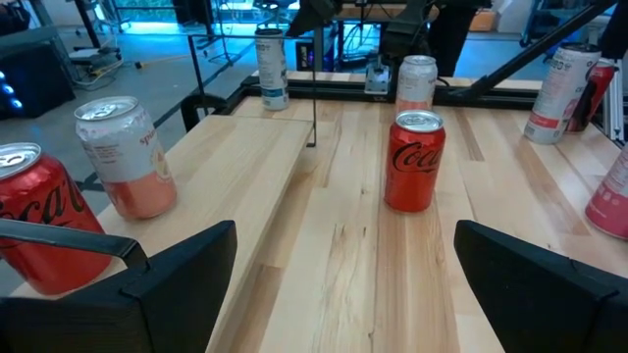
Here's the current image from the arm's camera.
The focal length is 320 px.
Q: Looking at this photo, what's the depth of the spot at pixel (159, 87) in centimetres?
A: 310.8
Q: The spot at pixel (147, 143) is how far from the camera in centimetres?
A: 31.3
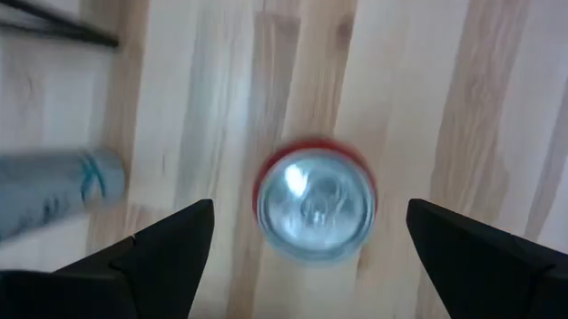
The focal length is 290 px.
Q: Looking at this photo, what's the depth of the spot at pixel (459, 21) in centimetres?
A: 24.8
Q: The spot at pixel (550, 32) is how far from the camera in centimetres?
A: 25.1
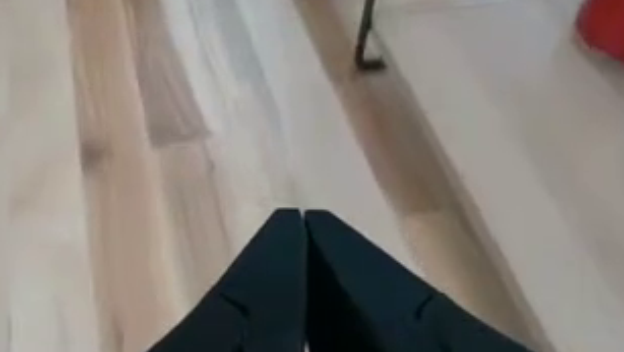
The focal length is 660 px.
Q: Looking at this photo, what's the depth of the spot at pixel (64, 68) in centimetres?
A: 44.1
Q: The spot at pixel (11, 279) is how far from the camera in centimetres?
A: 33.6
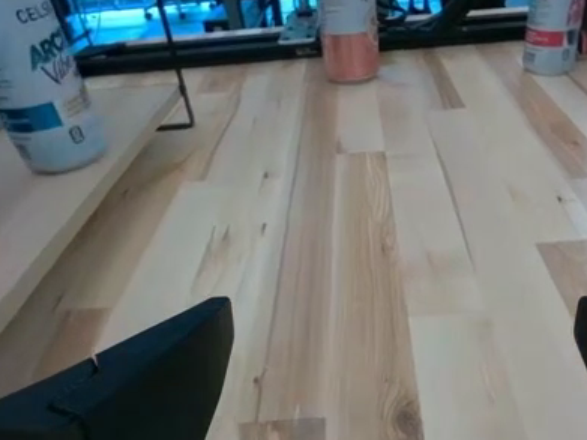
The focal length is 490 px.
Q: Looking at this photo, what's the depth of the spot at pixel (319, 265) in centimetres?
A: 30.7
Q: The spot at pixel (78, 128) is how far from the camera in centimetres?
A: 36.1
